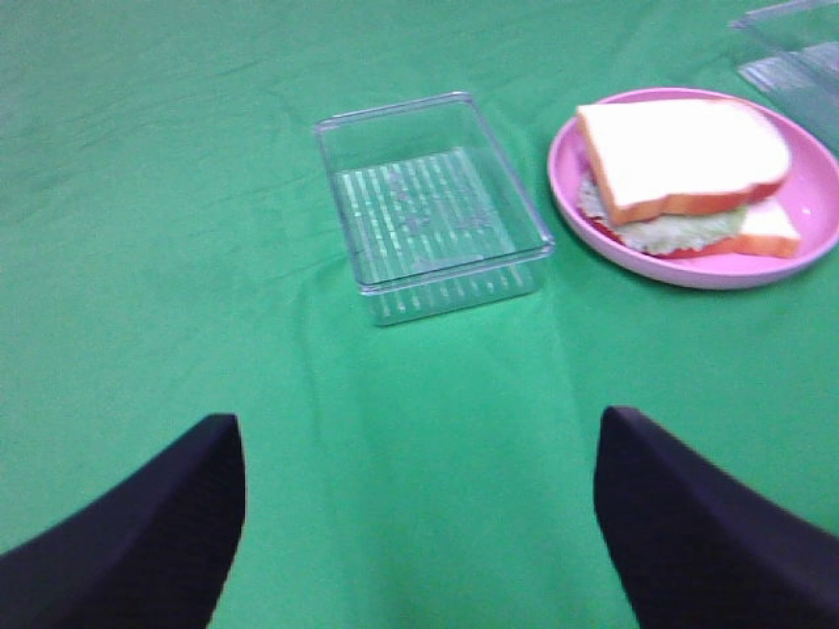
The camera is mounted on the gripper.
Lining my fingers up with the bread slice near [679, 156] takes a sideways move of 8 in right.
